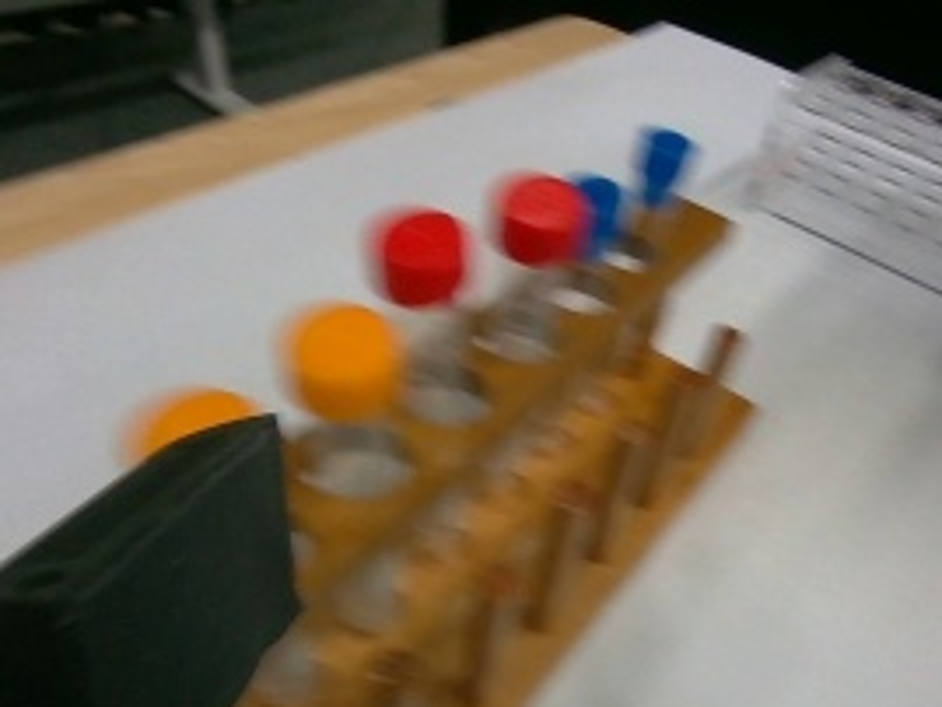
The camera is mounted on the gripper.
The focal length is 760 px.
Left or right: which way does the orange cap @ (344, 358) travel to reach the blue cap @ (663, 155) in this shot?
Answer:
right
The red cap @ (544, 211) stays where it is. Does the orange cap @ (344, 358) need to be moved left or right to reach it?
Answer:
right
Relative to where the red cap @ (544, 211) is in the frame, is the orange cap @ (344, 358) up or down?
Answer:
down
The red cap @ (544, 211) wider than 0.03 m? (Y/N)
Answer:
N.
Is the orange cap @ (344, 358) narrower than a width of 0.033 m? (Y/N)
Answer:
Y.
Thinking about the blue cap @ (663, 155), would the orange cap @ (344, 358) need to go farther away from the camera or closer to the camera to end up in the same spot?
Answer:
farther
